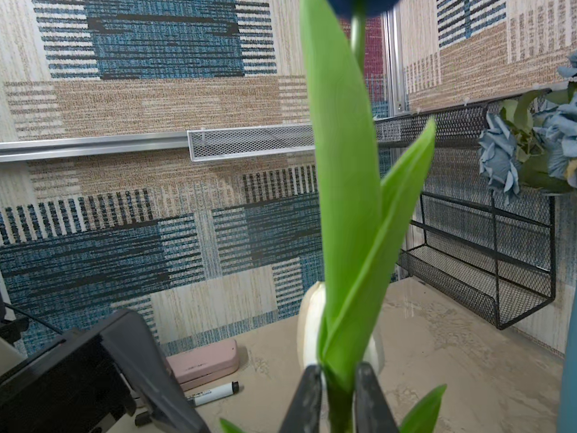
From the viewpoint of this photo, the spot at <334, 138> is 73 mm away.
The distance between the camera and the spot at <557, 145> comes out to 279 mm.
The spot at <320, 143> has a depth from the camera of 74 mm.
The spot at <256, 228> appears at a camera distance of 730 mm.
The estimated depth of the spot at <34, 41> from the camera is 586 mm.
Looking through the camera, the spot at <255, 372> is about 556 mm away.
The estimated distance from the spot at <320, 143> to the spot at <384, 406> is 62 mm.
